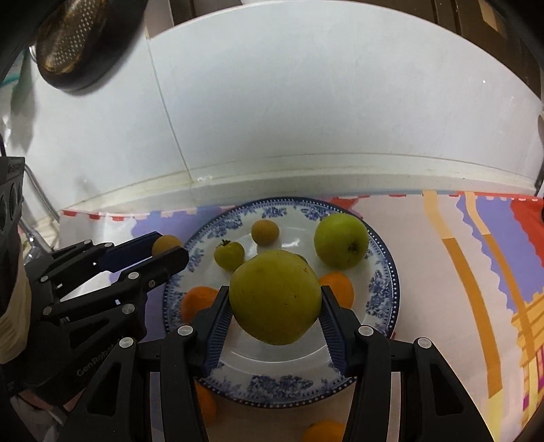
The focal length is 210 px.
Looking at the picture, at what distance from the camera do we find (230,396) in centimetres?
11.3

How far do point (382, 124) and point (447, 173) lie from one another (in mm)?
125

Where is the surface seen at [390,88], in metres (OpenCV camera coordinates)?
(0.122, -0.155, 0.157)

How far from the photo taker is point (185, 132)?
0.21 metres

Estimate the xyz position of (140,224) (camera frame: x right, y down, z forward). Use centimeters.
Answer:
(-20.7, -1.4, 27.5)

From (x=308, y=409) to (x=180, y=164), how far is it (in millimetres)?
293

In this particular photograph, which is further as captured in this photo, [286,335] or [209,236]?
[209,236]

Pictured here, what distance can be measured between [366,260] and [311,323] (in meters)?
0.11

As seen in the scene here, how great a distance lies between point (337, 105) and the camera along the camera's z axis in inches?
7.19

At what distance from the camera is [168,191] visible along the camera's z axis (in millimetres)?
258

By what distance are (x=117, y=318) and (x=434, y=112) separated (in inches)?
13.12

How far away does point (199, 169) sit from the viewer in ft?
0.81

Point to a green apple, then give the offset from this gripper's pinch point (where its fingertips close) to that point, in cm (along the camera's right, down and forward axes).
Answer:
(341,240), offset (5.2, -3.1, 3.3)

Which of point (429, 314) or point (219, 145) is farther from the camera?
point (219, 145)

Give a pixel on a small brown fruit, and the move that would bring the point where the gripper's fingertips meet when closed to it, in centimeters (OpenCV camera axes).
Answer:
(265, 232), offset (-1.1, -3.8, 8.0)

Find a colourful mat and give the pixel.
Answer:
(476,258)

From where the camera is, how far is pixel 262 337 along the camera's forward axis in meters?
0.10

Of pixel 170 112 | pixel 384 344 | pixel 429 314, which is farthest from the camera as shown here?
pixel 170 112

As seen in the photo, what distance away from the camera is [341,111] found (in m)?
0.19

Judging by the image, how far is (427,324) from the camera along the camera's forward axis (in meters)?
0.13

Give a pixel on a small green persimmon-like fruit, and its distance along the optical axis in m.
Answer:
(230, 255), 0.191 m

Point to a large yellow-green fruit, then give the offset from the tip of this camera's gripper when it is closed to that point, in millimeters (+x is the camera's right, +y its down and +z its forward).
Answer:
(275, 296), offset (-1, -9, -39)

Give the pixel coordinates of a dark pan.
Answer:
(78, 44)
